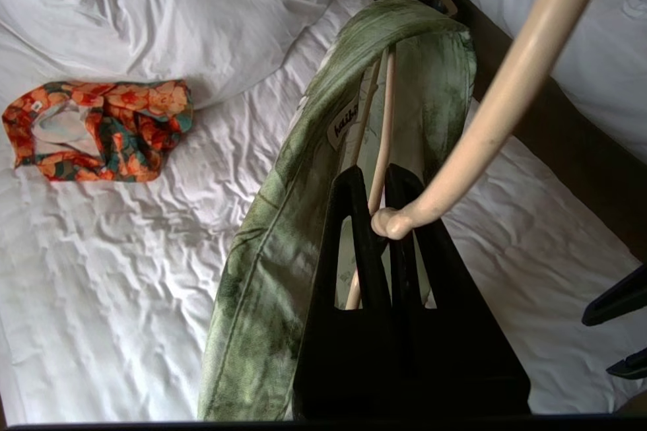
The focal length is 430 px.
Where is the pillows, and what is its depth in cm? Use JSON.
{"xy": [133, 14], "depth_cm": 93.6}
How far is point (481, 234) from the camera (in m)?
0.866
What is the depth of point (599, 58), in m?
1.221
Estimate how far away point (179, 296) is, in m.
0.858
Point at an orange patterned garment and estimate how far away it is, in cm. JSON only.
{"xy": [96, 129], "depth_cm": 92.9}
